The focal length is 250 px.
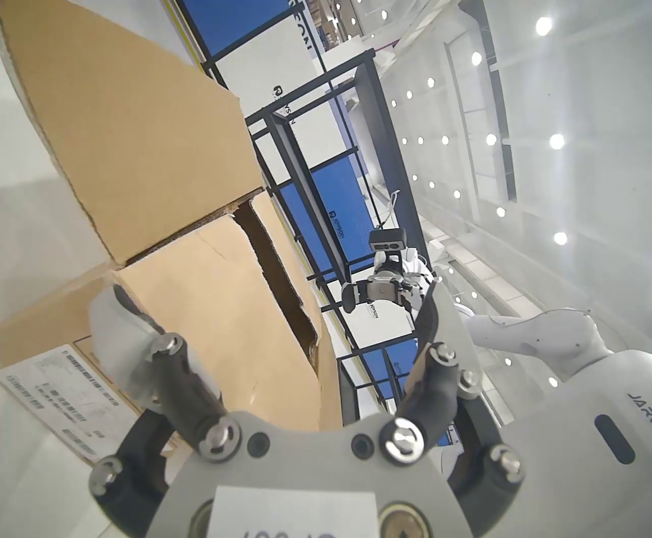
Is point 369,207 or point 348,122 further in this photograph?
point 369,207

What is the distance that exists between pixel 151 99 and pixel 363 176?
118.35 inches

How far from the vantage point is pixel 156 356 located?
7.4 cm

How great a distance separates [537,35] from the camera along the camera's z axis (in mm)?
2915

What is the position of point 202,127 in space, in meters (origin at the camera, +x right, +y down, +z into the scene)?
(-0.092, -0.124, 0.201)

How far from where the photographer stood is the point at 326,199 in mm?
2991

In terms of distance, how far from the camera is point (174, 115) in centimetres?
16.3

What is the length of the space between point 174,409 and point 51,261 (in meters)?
0.25

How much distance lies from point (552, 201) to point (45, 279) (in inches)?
229.85

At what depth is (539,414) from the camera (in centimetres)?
38.5

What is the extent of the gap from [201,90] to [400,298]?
1.401ft

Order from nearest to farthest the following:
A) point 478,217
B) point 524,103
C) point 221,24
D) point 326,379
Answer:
point 326,379, point 221,24, point 524,103, point 478,217

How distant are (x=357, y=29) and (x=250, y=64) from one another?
3430mm

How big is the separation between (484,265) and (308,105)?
232.01 inches

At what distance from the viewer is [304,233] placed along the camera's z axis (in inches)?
126.31

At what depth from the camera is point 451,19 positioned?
3584 mm

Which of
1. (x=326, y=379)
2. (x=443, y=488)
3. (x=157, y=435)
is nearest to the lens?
(x=443, y=488)

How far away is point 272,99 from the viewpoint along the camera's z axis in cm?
246.4

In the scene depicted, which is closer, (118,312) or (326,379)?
(118,312)

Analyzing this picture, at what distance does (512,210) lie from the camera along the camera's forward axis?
4596 mm

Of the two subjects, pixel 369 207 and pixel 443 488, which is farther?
pixel 369 207

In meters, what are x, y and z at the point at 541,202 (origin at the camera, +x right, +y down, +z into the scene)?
(4.068, -1.257, 4.065)

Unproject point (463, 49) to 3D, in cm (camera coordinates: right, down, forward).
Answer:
(257.1, -379.9, 380.1)
